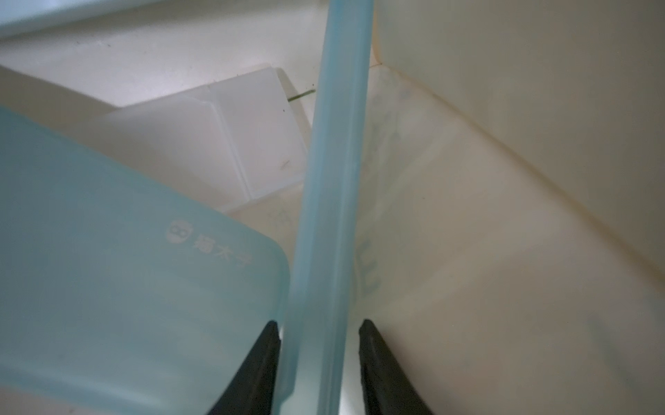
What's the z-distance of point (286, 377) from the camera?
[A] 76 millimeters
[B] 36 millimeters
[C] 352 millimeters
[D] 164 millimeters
A

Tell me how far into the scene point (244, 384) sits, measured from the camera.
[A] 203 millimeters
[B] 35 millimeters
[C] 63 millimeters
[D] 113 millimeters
C

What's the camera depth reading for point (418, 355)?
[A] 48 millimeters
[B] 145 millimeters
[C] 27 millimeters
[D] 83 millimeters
D

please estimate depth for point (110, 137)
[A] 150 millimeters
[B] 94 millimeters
B

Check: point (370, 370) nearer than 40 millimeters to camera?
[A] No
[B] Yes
A

